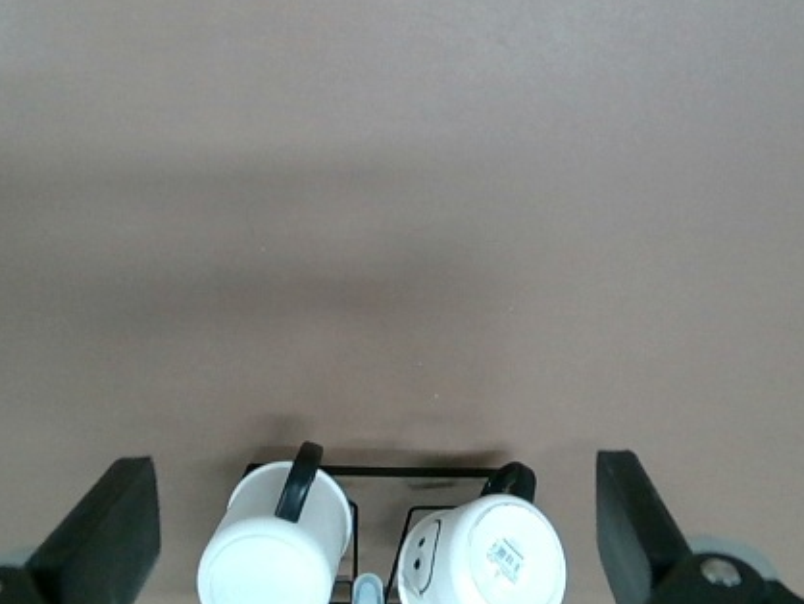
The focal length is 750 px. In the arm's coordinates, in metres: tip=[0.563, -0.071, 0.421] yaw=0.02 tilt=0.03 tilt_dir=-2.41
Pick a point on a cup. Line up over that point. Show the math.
Cup: at (266, 572)
Spot straight below the gripper: (423, 196)
Gap right in the picture ≈ -0.104 m
Gap up in the picture ≈ -0.228 m
Picture right, in the arm's axes = (cos(yaw), sin(yaw)) = (cos(0.02), sin(0.02)) = (1.000, 0.020)
Picture up, in the arm's axes = (-sin(yaw), cos(yaw)) = (-0.020, 1.000)
Move = gap right × picture right + gap up × picture up = -0.104 × (1.000, 0.020) + (-0.228) × (-0.020, 1.000) = (-0.099, -0.230) m
New position = tip + move = (0.563, -0.071) + (-0.099, -0.230) = (0.464, -0.301) m
Length of the move = √((-0.099)² + (-0.230)²) = 0.250 m
Already lined up (within 0.02 m)? 0.250 ≥ 0.02, so no
